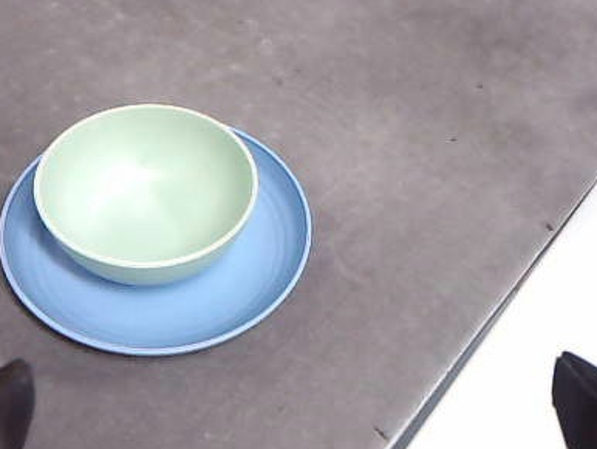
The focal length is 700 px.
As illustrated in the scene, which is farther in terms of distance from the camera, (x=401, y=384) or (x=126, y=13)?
(x=126, y=13)

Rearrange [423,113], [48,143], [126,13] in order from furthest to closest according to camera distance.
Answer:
1. [126,13]
2. [423,113]
3. [48,143]

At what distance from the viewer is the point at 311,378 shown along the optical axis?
0.436 meters

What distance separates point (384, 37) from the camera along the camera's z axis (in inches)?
26.20

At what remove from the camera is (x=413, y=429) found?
0.426 meters

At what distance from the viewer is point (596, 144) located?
0.605 metres

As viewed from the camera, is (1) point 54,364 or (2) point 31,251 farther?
(2) point 31,251

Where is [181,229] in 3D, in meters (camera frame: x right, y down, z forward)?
(-0.081, 0.004, 0.488)

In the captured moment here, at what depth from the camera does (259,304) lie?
0.456m

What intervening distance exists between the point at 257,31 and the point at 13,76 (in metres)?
0.218

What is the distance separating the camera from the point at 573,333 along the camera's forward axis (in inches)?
18.88

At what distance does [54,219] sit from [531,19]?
0.518 m

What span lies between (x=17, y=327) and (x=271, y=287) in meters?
0.159

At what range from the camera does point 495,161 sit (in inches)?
22.66

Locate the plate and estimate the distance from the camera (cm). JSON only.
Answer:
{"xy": [262, 285], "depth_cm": 46.7}

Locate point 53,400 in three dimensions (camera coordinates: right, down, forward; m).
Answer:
(-0.141, 0.101, 0.408)

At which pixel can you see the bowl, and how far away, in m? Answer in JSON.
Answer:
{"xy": [146, 189], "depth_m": 0.504}

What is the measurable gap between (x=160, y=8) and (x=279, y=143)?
201 mm

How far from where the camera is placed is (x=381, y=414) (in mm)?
426
